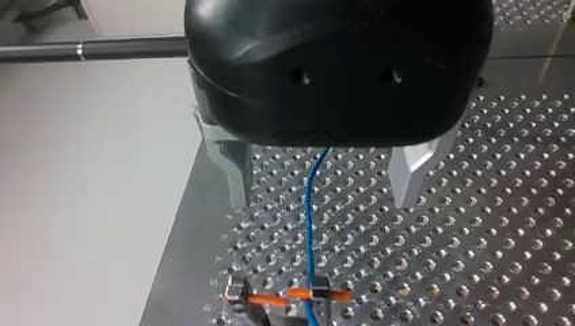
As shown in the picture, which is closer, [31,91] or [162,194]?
[162,194]

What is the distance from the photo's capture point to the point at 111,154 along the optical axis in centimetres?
142.1

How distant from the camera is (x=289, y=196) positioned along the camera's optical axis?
0.370 metres

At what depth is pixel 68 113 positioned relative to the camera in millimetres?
1584

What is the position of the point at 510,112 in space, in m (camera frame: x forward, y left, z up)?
(0.405, -0.215, 0.058)

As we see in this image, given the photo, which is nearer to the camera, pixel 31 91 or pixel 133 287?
pixel 133 287

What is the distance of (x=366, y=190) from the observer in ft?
1.189

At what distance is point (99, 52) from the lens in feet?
2.041

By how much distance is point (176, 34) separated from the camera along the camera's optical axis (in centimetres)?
180.7

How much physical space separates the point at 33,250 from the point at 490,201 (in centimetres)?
127.2

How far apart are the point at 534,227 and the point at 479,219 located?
0.131 feet

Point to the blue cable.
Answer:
(309, 224)

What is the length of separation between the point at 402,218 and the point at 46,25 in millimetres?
2244

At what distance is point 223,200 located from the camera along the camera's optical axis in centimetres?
37.6

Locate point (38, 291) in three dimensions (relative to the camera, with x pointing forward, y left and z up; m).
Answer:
(1.115, 0.680, -0.322)

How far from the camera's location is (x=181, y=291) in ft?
1.056

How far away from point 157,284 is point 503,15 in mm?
503

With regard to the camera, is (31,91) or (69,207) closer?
(69,207)
